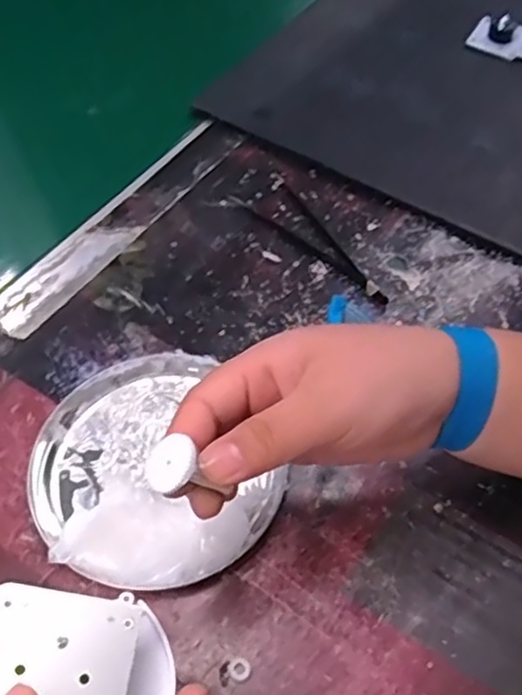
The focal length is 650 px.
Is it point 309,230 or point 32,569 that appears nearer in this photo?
point 32,569

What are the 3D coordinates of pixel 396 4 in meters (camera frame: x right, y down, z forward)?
(0.115, -0.286, 0.566)

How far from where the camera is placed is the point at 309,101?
0.501m

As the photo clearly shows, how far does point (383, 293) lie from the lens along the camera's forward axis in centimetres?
41.1

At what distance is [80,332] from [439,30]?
38.9 centimetres

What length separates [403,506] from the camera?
328mm

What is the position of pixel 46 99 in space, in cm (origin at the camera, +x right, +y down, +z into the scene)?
(-27.8, -32.2, 91.3)

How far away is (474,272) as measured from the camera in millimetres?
416

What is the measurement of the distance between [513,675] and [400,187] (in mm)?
315

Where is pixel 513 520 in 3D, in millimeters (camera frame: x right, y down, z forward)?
(130, 89, 321)

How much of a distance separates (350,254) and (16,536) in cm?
25.7

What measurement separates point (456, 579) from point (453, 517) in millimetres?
32

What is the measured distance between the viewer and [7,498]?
34.2 cm

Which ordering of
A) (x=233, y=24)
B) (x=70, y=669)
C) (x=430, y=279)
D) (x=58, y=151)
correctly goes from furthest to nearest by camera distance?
(x=58, y=151) → (x=233, y=24) → (x=430, y=279) → (x=70, y=669)

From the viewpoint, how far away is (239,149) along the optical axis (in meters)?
0.491

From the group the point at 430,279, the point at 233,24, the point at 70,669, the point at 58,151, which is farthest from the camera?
the point at 58,151

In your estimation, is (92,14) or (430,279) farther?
(92,14)

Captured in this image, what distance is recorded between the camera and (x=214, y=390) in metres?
0.242

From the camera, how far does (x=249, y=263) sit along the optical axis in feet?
1.404

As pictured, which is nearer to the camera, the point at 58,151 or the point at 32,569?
the point at 32,569

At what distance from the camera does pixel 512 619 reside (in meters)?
0.292

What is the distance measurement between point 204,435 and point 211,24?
28.34 inches

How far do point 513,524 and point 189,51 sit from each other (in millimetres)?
735
